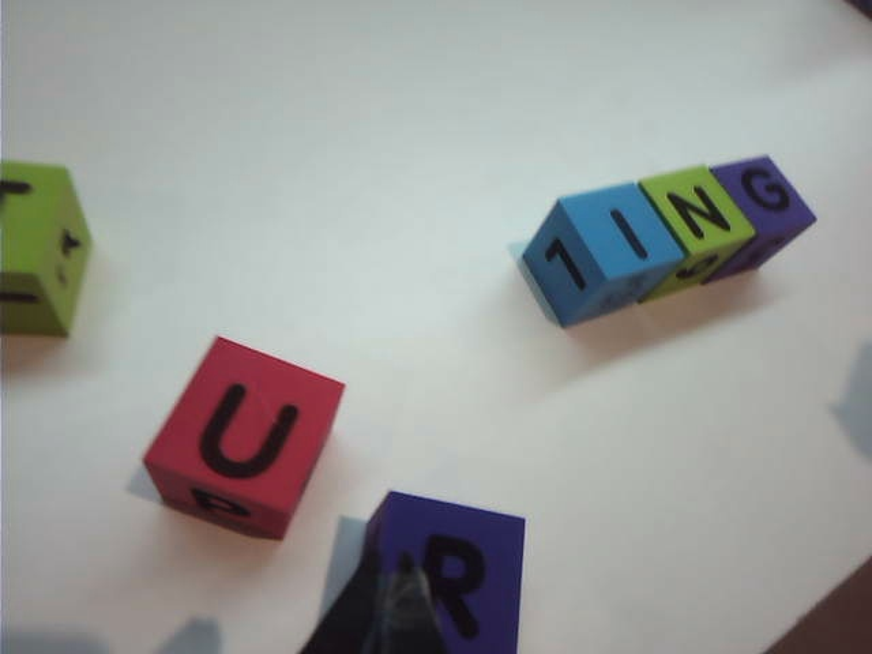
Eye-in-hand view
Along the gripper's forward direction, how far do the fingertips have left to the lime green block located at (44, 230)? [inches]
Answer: 6.0 inches.
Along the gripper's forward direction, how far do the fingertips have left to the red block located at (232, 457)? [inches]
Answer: 3.7 inches.
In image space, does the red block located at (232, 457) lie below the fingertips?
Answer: No.
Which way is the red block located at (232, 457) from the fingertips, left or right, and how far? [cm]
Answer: 6.3 centimeters to the left.
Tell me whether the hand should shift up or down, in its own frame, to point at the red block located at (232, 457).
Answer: Down.
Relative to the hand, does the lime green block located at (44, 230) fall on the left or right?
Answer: Left.
